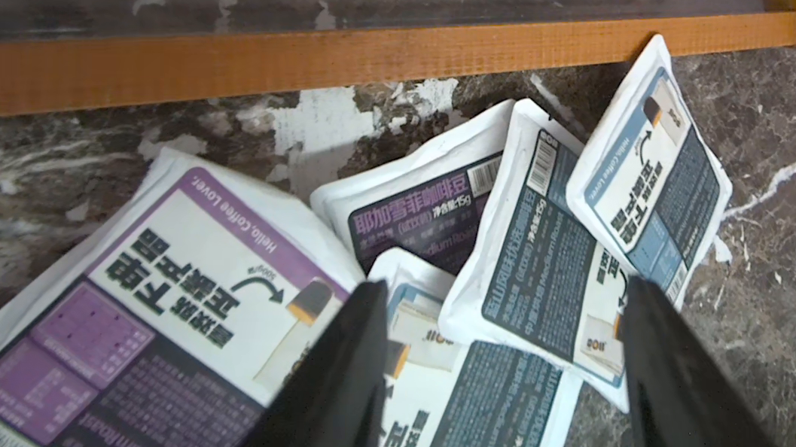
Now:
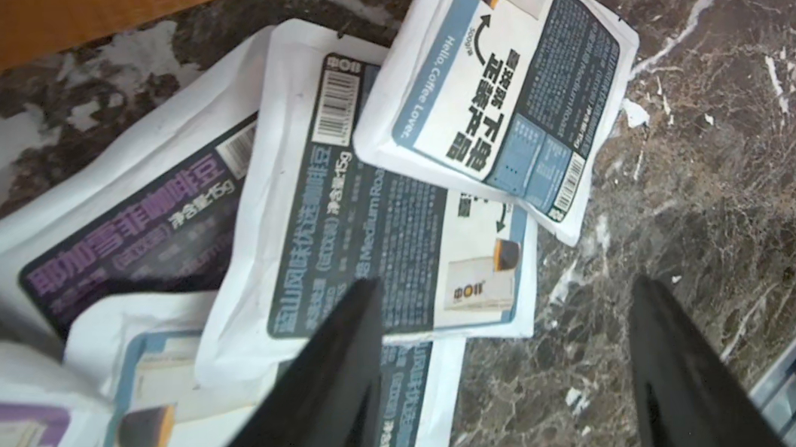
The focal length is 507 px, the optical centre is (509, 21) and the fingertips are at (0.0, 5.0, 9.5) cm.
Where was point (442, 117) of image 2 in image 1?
[613, 193]
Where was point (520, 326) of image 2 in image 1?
[622, 396]
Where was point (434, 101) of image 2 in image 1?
[611, 180]
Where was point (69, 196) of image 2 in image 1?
[386, 173]
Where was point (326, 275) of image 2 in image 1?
[520, 284]
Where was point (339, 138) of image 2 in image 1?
[540, 189]
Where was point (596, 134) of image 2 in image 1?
[696, 253]
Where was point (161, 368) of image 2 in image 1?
[409, 314]
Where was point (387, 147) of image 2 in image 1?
[579, 201]
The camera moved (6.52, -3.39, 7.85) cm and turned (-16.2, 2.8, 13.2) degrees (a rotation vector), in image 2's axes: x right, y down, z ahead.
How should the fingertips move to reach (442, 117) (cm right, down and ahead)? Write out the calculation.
Match in image 1: (613, 193)
Lens distortion: small
Corrected for the turn = (613, 193) rotated by (16.2, -2.8, -13.2) degrees = (602, 20)
Parallax in x = 602 - 442 = 160 px
Pixels from centre = 602 - 509 = 93 px
Depth = (focal length × move right - pixels from centre × move ahead) / parallax = (507 × 6.52 - 93 × 7.85) / 160 = (3305.64 - 730.05) / 160 = 2575.59 / 160 = 16.1 cm
Right of the camera ≈ -2.1 cm
Down from the camera ≈ 2.9 cm
From the fingertips = (right, down, depth) - fingertips = (-2.1, 2.9, 16.1) - (0.0, 5.0, 9.5) = (-2.1, -2.1, 6.6) cm
Would the fingertips close on that exact spot? no
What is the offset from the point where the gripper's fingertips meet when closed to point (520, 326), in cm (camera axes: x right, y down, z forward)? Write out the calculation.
Match in image 1: (622, 396)
Lens distortion: small
Corrected for the turn = (622, 396) rotated by (16.2, -2.8, -13.2) degrees = (638, 180)
Parallax in y = 180 - 326 = -146 px
Pixels from centre = 180 - 21 = 159 px
Depth = (focal length × move down - pixels from centre × move ahead) / parallax = (507 × (-3.39) - 159 × 7.85) / (-146) = (-1718.73 - 1248.15) / (-146) = -2966.88 / (-146) = 20.3 cm
Right of the camera ≈ 0.5 cm
Down from the camera ≈ 11.4 cm
From the fingertips = (right, down, depth) - fingertips = (0.5, 11.4, 20.3) - (0.0, 5.0, 9.5) = (0.5, 6.4, 10.8) cm
Would the fingertips close on that exact spot? no
